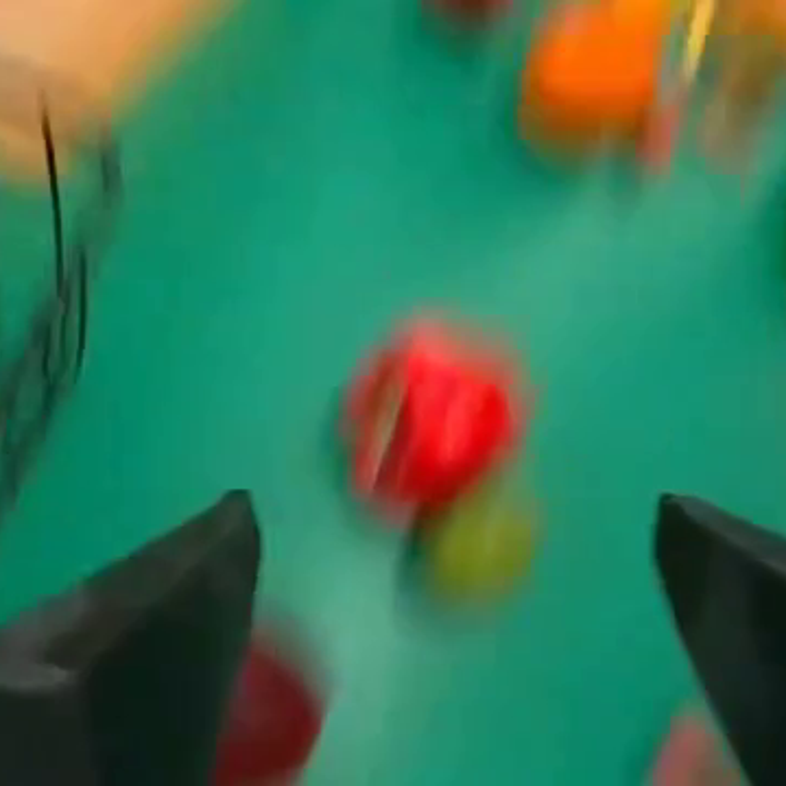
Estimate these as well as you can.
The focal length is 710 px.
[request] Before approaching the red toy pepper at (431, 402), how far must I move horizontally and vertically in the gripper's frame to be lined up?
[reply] 0.002 m right and 0.039 m down.
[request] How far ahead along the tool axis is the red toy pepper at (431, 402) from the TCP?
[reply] About 0.161 m.
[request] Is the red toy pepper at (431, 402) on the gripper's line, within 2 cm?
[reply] No.
